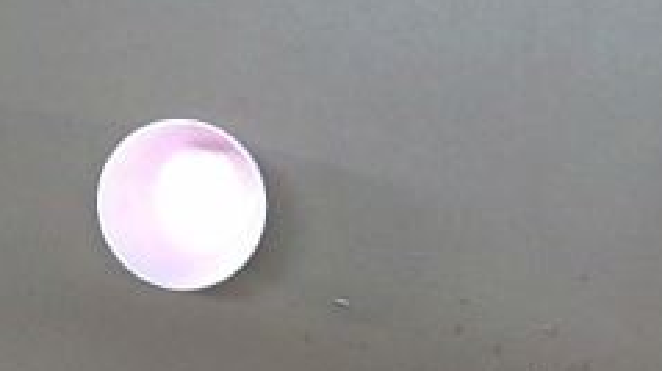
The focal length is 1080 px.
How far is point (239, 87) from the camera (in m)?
0.553
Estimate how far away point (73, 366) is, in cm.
58.3
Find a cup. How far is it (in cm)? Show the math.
Pixel: (181, 203)
Endpoints: (181, 120), (181, 292)
Span in the image = 292 - 120 = 172 px
True span ≈ 8.6 cm
Distance from the camera = focal length × true span / span in the image = 1080 × 8.6 / 172 = 54.0 cm
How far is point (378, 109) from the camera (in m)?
0.553
